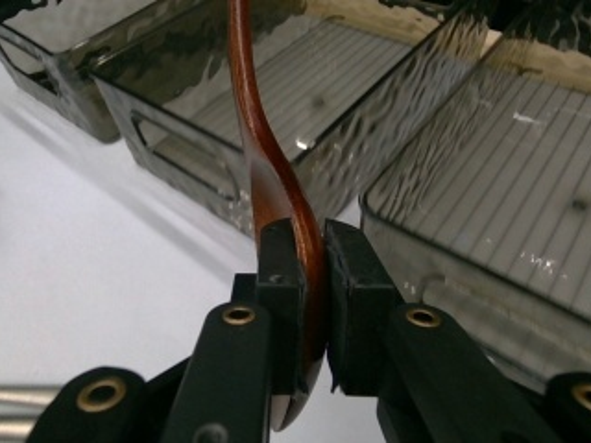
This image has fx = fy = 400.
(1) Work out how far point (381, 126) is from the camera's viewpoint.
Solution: The depth is 23.3 cm.
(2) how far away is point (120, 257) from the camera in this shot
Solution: 23.7 cm from the camera.
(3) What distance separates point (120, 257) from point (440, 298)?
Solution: Around 17.9 cm.
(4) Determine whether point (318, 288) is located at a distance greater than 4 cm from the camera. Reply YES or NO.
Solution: YES
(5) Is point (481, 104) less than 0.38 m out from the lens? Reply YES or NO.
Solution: YES
